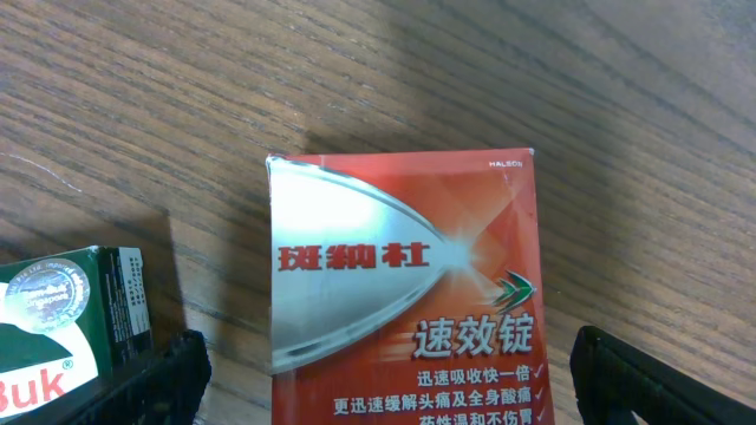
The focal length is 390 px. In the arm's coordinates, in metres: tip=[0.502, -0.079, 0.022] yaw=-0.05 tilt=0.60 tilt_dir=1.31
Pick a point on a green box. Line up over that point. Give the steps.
Green box: at (59, 313)
Spot straight below the gripper: (376, 348)
Offset right in the picture ≈ -0.076 m
Offset up in the picture ≈ 0.008 m
Picture right, in the arm's axes = (cos(yaw), sin(yaw)) = (cos(-0.05), sin(-0.05)) = (0.999, -0.050)
Picture up, in the arm's axes = (-sin(yaw), cos(yaw)) = (0.050, 0.999)
Move = offset right × picture right + offset up × picture up = -0.076 × (0.999, -0.050) + 0.008 × (0.050, 0.999) = (-0.076, 0.012) m
Target = tip + move = (0.502, -0.079) + (-0.076, 0.012) = (0.426, -0.067) m
Distance to move = √((-0.076)² + 0.012²) = 0.077 m
Already lined up (within 0.02 m)? 0.077 ≥ 0.02, so no
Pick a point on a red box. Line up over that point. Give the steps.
Red box: at (402, 260)
Spot straight below the gripper: (376, 348)
Offset right in the picture ≈ 0.006 m
Offset up in the picture ≈ 0.021 m
Picture right, in the arm's axes = (cos(yaw), sin(yaw)) = (cos(-0.05), sin(-0.05)) = (0.999, -0.050)
Picture up, in the arm's axes = (-sin(yaw), cos(yaw)) = (0.050, 0.999)
Move = offset right × picture right + offset up × picture up = 0.006 × (0.999, -0.050) + 0.021 × (0.050, 0.999) = (0.007, 0.021) m
Target = tip + move = (0.502, -0.079) + (0.007, 0.021) = (0.509, -0.058) m
Distance to move = √(0.007² + 0.021²) = 0.022 m
Already lined up (within 0.02 m)? 0.022 ≥ 0.02, so no
